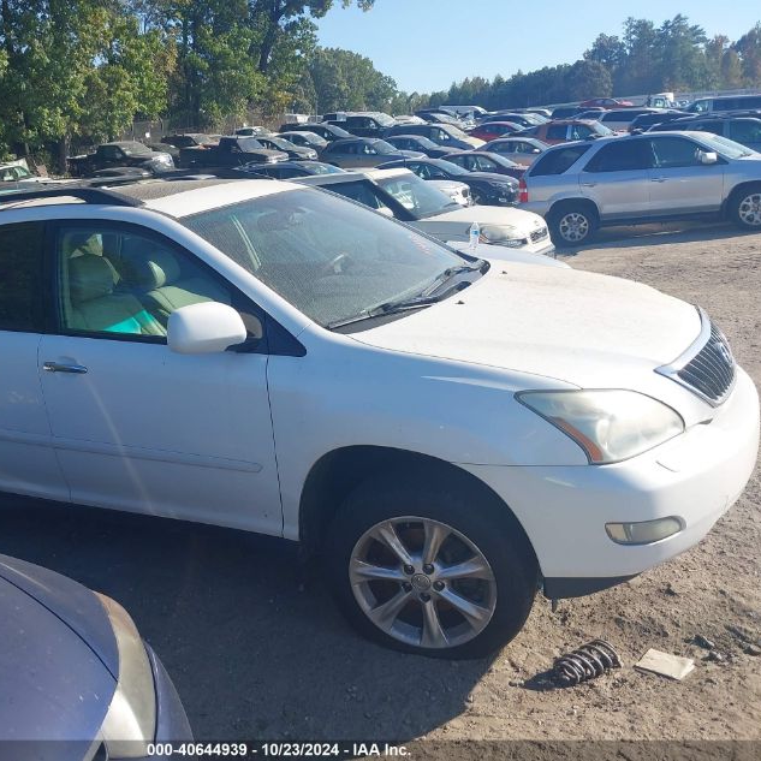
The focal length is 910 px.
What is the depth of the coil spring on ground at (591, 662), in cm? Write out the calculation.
Opposite edges: (553, 676), (616, 650)
Physical span ≈ 25.9 cm
Apparent span = √((616 − 553)² + (676 − 650)²) = 68 px
Distance from the camera = focal length × physical span / apparent span = 910 × 25.9 / 68 = 346.6 cm
